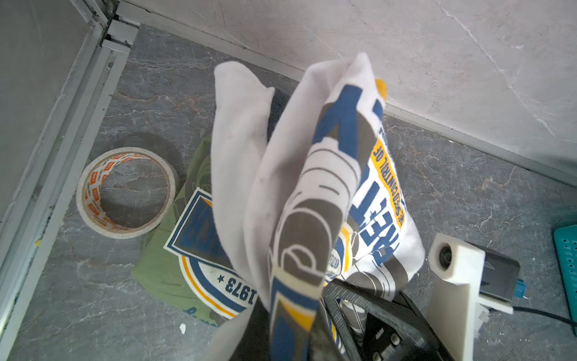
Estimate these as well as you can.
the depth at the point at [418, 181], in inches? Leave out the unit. 13.3
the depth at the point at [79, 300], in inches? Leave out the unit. 8.3
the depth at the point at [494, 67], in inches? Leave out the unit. 9.9
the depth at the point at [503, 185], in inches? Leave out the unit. 15.2
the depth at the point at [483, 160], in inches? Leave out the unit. 15.0
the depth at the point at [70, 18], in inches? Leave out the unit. 9.9
